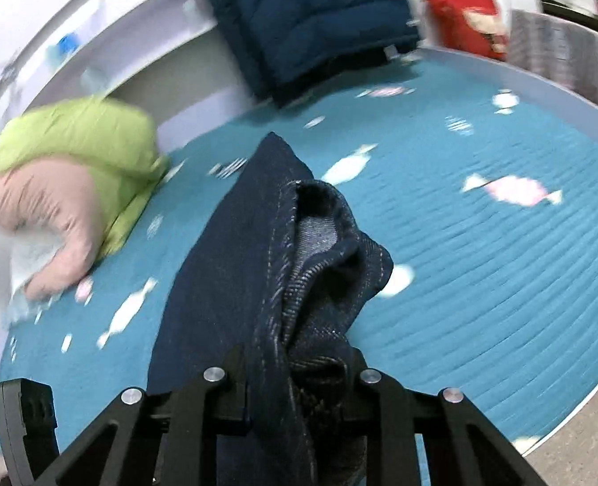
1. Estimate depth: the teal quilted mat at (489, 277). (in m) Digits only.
0.254
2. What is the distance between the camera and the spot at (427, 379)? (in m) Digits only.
0.212
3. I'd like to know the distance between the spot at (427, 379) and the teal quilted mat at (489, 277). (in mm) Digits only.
138
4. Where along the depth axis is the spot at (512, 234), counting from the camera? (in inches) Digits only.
10.8
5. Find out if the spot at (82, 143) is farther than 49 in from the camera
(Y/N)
N
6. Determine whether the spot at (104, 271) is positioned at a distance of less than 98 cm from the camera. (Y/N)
Y
